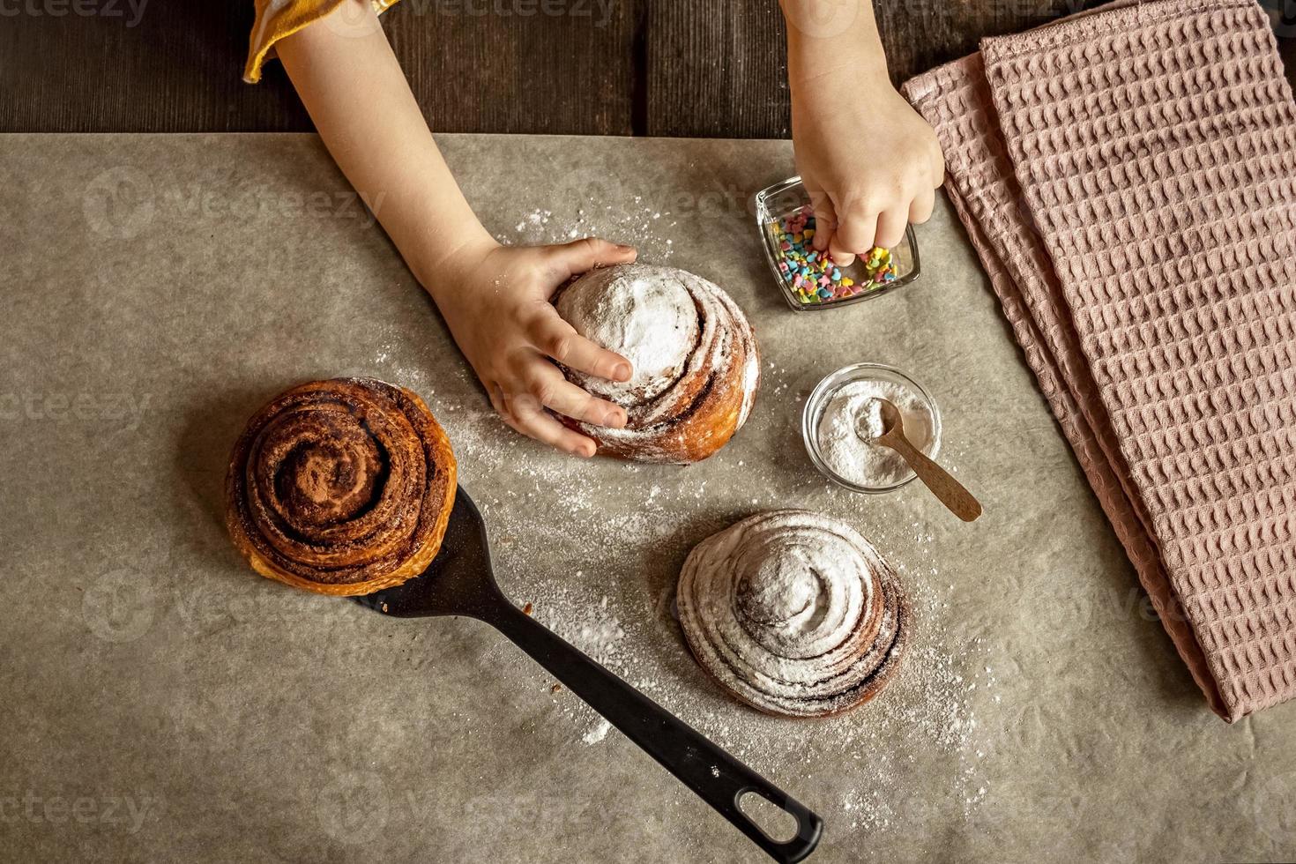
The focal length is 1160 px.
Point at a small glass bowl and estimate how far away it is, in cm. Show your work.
Location: (800, 201)
Opposite edges: (756, 214), (907, 284)
Span in pixels = √((907 − 756)² + (284 − 214)²) = 166 px
Actual span ≈ 7.9 cm
Distance = focal length × actual span / span in pixels = 1160 × 7.9 / 166 = 55.2 cm
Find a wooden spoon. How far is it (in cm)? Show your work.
Location: (926, 466)
Opposite edges: (877, 400), (973, 518)
Span in pixels = √((973 − 877)² + (518 − 400)²) = 152 px
Actual span ≈ 6.7 cm
Distance = focal length × actual span / span in pixels = 1160 × 6.7 / 152 = 51.1 cm
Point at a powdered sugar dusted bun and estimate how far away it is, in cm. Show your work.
Location: (793, 614)
Opposite edges: (681, 570), (899, 653)
Span in pixels = √((899 − 681)² + (653 − 570)²) = 233 px
Actual span ≈ 10.2 cm
Distance = focal length × actual span / span in pixels = 1160 × 10.2 / 233 = 50.8 cm
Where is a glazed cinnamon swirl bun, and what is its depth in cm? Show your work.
Location: (339, 487)
Opposite edges: (226, 521), (451, 456)
Span in pixels = √((451 − 226)² + (521 − 456)²) = 234 px
Actual span ≈ 10.0 cm
Distance = focal length × actual span / span in pixels = 1160 × 10.0 / 234 = 49.6 cm
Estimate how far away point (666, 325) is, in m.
0.476
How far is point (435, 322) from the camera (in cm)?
55.1
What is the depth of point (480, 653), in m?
0.538
